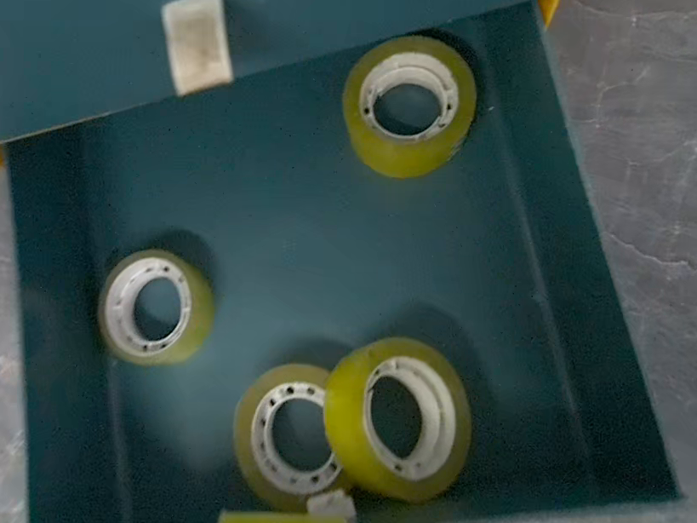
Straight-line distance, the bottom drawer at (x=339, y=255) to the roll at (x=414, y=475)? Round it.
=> They're about 8 cm apart.
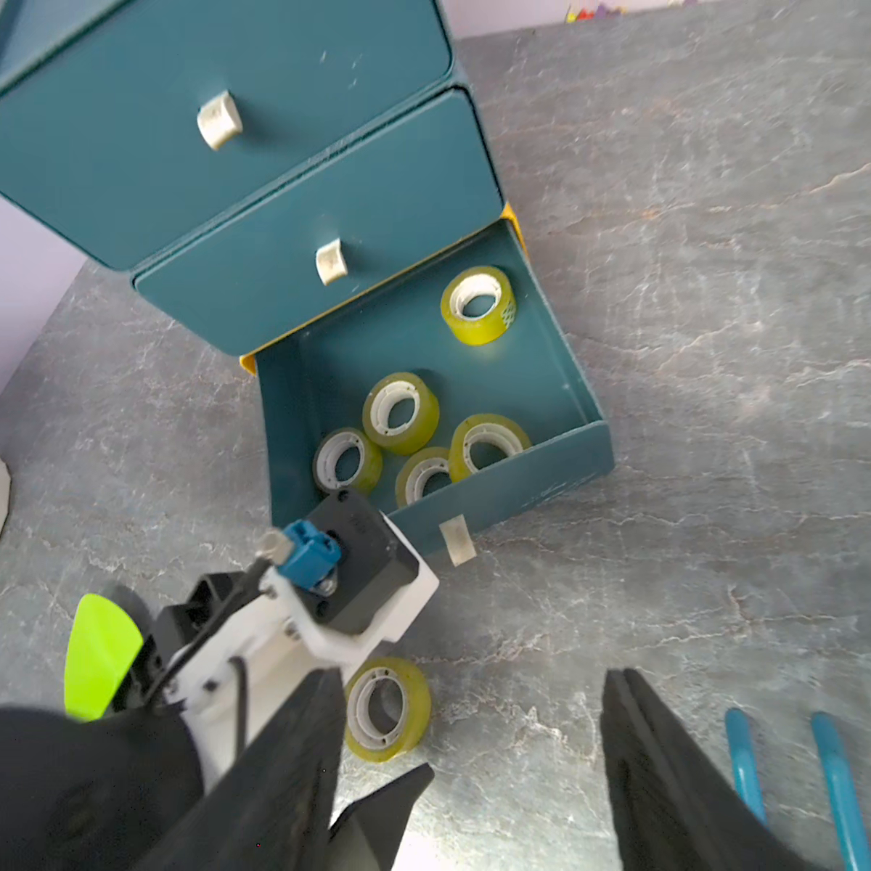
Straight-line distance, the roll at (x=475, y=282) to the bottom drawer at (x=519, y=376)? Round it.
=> They're about 7 cm apart.
